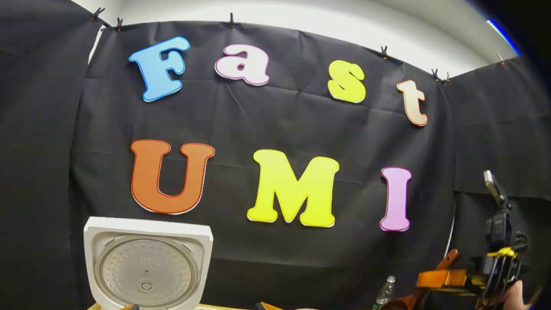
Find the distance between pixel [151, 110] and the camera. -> Pixel [151, 110] lies at roughly 85.5cm from the camera.
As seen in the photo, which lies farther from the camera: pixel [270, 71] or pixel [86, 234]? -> Of the pair pixel [270, 71] and pixel [86, 234], the one farther out is pixel [270, 71].
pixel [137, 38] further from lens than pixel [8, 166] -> yes
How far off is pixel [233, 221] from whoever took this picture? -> The distance from the camera to pixel [233, 221] is 85.0cm.
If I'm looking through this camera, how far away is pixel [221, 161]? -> The distance from the camera to pixel [221, 161] is 88.5cm.
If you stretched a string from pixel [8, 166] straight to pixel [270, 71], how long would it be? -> Pixel [8, 166] and pixel [270, 71] are 104.9cm apart.
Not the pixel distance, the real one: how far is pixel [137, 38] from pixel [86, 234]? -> From pixel [137, 38] to pixel [86, 234] it is 101.8cm.
